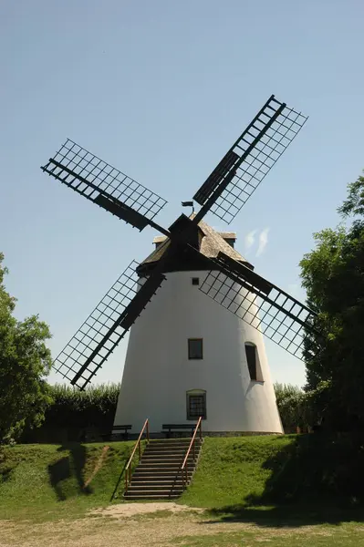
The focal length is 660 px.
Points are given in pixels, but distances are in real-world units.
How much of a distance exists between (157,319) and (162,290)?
1466 mm

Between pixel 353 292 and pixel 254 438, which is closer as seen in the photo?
pixel 353 292

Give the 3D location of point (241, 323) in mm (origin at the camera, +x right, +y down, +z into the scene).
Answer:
(2875, 2410, 32156)

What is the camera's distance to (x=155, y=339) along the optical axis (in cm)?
3170

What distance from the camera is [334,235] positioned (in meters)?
27.1

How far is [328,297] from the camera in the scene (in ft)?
74.2

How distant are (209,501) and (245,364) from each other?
10.1m

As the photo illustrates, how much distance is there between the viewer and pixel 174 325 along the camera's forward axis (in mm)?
31656

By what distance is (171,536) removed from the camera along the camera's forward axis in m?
16.6

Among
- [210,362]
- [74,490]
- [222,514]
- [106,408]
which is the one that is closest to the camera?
[222,514]

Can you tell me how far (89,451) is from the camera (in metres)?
28.2

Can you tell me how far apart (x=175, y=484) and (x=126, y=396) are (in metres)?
8.31

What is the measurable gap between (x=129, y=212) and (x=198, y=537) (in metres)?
17.9

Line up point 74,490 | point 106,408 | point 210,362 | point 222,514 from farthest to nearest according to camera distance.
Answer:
point 106,408 > point 210,362 > point 74,490 > point 222,514

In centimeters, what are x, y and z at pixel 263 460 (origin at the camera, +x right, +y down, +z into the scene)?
(309, 714, 2527)

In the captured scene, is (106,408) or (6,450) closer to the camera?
(6,450)

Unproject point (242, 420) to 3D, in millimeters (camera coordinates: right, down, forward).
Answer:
(2749, 6726, 30281)

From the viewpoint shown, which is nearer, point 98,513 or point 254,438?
point 98,513

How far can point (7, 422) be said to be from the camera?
28.7 metres

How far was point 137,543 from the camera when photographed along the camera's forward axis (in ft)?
52.0

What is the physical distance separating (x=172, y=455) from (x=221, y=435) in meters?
4.12

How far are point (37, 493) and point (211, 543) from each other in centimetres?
1161

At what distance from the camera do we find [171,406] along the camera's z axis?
99.6 ft
